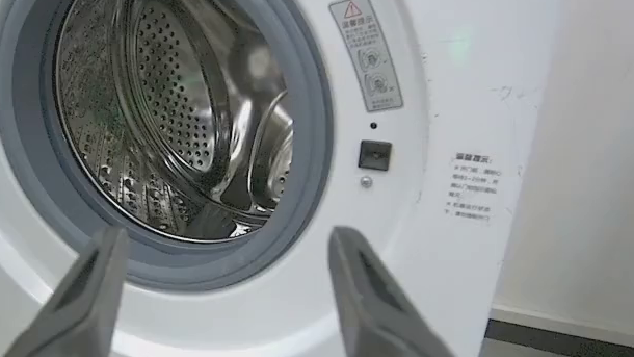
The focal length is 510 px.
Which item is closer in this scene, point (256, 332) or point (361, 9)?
point (361, 9)

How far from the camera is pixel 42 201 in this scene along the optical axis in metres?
0.49

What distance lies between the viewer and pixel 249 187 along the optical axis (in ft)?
2.81

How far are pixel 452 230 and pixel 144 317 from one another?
318mm

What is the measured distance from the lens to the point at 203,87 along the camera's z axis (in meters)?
0.81

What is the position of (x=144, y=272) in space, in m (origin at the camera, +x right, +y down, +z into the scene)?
(-0.172, 0.094, 0.488)

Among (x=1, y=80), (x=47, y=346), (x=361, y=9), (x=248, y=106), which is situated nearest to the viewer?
(x=47, y=346)

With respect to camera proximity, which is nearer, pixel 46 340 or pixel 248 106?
pixel 46 340

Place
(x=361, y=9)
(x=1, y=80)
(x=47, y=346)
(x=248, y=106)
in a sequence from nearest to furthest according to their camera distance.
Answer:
1. (x=47, y=346)
2. (x=361, y=9)
3. (x=1, y=80)
4. (x=248, y=106)

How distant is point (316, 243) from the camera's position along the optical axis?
1.420 ft

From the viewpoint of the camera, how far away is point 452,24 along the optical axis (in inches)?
13.39

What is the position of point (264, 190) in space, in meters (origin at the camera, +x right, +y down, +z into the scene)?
(-0.087, 0.020, 0.849)

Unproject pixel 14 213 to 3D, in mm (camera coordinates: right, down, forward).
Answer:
(-328, 37, 506)

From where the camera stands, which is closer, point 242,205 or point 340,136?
point 340,136

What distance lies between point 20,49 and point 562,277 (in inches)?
34.23

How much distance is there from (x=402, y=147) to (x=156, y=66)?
567 millimetres

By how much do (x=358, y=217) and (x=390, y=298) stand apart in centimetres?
32.2

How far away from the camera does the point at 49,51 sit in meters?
0.48

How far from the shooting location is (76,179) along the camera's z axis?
1.793 feet

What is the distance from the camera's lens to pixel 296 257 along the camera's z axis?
0.44 m

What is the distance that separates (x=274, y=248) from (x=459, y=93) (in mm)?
192

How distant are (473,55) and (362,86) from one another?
76 mm

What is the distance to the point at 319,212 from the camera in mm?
427
